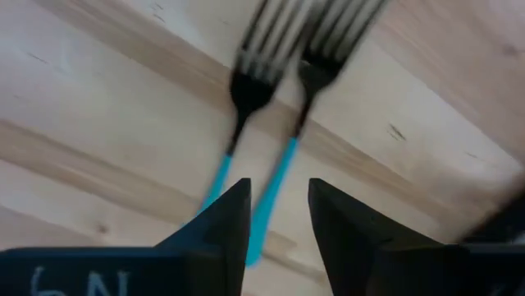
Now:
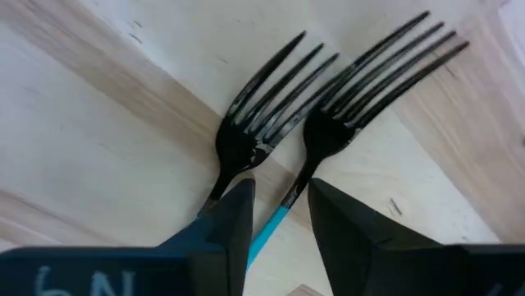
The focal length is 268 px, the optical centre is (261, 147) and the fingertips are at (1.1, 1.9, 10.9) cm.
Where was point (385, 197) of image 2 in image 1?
[384, 124]
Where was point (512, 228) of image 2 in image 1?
[515, 137]
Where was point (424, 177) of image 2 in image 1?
[415, 97]
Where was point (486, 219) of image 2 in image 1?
[483, 130]
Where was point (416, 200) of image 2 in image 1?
[414, 122]
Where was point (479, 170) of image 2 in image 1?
[464, 80]
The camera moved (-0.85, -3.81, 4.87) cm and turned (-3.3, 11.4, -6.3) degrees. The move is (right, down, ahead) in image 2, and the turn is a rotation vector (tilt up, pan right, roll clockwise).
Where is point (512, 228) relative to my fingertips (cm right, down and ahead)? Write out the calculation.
Same point in image 1: (515, 137)
Lens distortion: small
Without the rotation = (515, 137) rotated by (3.3, -11.4, 6.3) degrees = (430, 145)
Disparity in y = 145 - 228 = -83 px
Pixels from centre = 145 - 147 = -2 px
Depth = (focal length * move down - pixels from centre * move ahead) / disparity = (268 * (-3.81) - (-2) * 4.87) / (-83) = (-1021.08 - (-9.74)) / (-83) = -1011.34 / (-83) = 12.2 cm
Right of the camera = (x - centre x) * depth / focal length = (512 - 261) * 12.2 / 268 = 11.4 cm
Down from the camera = (y - centre y) * depth / focal length = (228 - 147) * 12.2 / 268 = 3.7 cm
From the fingertips = (right, down, depth) - fingertips = (11.4, 3.7, 12.2) - (1.1, 1.9, 10.9) = (10.3, 1.8, 1.3) cm
Between the fingers? no
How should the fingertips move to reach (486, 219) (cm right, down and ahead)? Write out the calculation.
Same point in image 1: (483, 130)
Lens distortion: small
Without the rotation = (483, 130) rotated by (3.3, -11.4, 6.3) degrees = (407, 136)
Disparity in y = 136 - 219 = -83 px
Pixels from centre = 136 - 147 = -11 px
Depth = (focal length * move down - pixels from centre * move ahead) / disparity = (268 * (-3.81) - (-11) * 4.87) / (-83) = (-1021.08 - (-53.57)) / (-83) = -967.51 / (-83) = 11.7 cm
Right of the camera = (x - centre x) * depth / focal length = (486 - 261) * 11.7 / 268 = 9.8 cm
Down from the camera = (y - centre y) * depth / focal length = (219 - 147) * 11.7 / 268 = 3.1 cm
From the fingertips = (right, down, depth) - fingertips = (9.8, 3.1, 11.7) - (1.1, 1.9, 10.9) = (8.7, 1.2, 0.8) cm
Between the fingers? no
